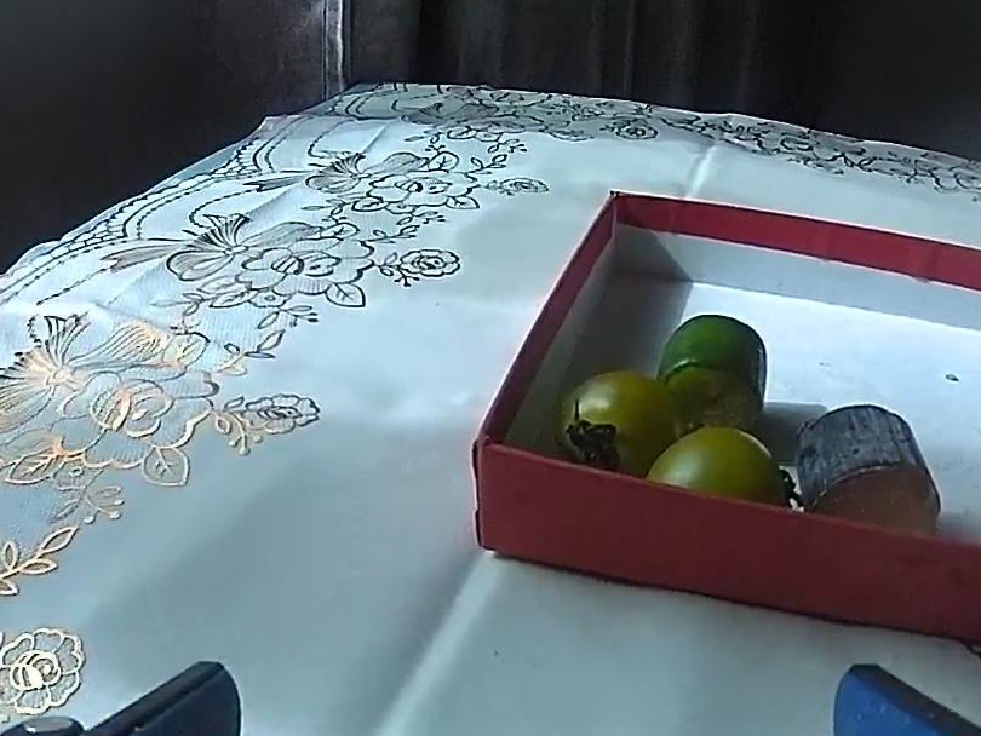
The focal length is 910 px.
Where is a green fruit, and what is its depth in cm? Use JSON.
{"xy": [728, 464], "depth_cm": 20.9}
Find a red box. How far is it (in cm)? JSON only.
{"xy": [546, 507], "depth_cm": 21.2}
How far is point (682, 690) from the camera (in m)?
0.194
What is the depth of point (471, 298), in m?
0.343
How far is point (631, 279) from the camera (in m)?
0.352
